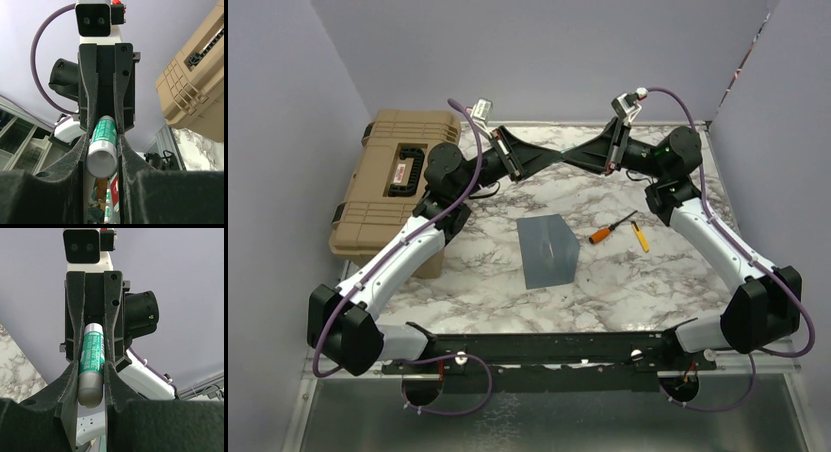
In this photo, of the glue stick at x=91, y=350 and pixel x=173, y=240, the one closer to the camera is the glue stick at x=91, y=350.
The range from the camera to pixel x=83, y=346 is 16.2 centimeters.
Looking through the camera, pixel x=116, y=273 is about 21.7 centimeters away.
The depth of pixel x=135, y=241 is 64.7 centimeters.
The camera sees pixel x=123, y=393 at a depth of 8.4 centimeters.
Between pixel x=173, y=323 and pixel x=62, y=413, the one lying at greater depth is pixel x=173, y=323.
